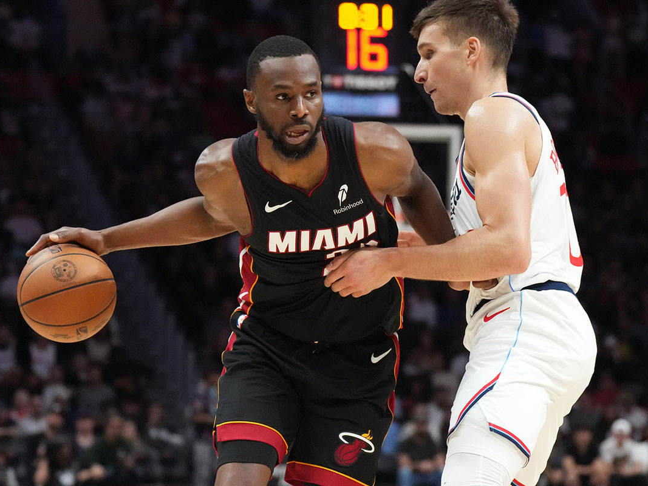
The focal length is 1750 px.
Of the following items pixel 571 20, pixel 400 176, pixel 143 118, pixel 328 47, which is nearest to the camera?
pixel 400 176

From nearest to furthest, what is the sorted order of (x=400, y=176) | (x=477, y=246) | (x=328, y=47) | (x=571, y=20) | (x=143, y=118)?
(x=477, y=246) → (x=400, y=176) → (x=328, y=47) → (x=143, y=118) → (x=571, y=20)

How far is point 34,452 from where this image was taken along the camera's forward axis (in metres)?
16.3

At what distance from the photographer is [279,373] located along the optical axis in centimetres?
689

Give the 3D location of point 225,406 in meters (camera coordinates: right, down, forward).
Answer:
(-0.38, 0.63, 6.69)

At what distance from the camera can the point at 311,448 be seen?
687cm

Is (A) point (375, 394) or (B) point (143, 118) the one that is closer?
(A) point (375, 394)

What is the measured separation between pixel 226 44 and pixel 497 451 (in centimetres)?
2264

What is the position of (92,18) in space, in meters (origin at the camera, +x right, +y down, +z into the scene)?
(-3.75, -3.63, 28.27)

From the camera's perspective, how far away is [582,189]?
2542 cm

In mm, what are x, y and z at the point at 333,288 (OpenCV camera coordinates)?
(33, 155, 6004)

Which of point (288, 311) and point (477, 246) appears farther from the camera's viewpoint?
point (288, 311)

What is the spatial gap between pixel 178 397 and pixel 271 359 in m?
12.8

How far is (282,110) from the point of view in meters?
6.37

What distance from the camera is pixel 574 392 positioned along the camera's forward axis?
5920 millimetres

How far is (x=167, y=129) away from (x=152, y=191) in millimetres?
2075

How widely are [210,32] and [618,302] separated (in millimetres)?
8815

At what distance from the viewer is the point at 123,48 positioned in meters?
27.2

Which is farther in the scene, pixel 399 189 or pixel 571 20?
pixel 571 20

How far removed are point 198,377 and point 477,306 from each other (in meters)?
13.4

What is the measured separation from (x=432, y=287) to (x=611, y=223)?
3.51 meters

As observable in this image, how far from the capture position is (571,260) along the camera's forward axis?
6.16m

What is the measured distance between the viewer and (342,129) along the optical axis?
6653 millimetres
